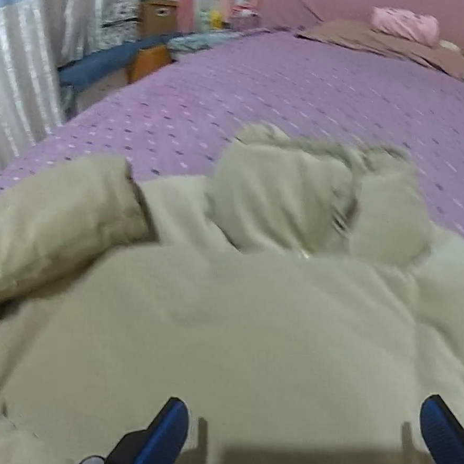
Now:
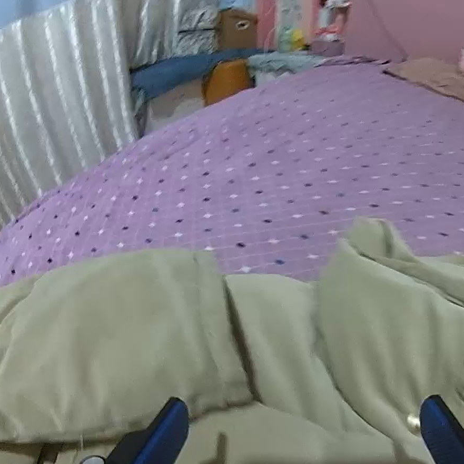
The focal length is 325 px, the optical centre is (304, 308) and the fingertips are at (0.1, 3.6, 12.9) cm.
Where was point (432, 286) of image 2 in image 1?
[301, 149]
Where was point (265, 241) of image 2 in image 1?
[176, 166]
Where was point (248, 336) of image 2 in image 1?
[151, 208]
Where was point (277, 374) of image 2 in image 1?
[175, 231]
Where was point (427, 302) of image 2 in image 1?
[296, 158]
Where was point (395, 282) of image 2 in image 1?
[270, 151]
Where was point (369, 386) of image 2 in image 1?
[253, 227]
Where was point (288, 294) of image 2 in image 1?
[187, 182]
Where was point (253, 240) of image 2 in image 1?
[166, 166]
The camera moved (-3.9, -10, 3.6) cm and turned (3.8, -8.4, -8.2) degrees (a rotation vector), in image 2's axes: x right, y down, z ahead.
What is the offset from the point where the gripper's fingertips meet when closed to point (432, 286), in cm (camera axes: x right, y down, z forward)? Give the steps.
In image 1: (301, 149)
Lens distortion: too large to triangulate
Depth ≈ 22.4 cm
Right of the camera ≈ 9.3 cm
Down from the camera ≈ -1.6 cm
From the fingertips = (right, down, depth) - fingertips = (9.3, -1.6, 22.4) - (0.1, 3.6, 12.9) = (9.2, -5.2, 9.5) cm
Between the fingers? no
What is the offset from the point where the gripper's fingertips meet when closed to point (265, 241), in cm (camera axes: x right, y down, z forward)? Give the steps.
In image 1: (176, 166)
Lens distortion: too large to triangulate
Depth ≈ 35.4 cm
Right of the camera ≈ -4.3 cm
Down from the camera ≈ -7.5 cm
From the fingertips = (right, down, depth) - fingertips = (-4.3, -7.5, 35.4) - (0.1, 3.6, 12.9) = (-4.4, -11.1, 22.5) cm
Between the fingers? no
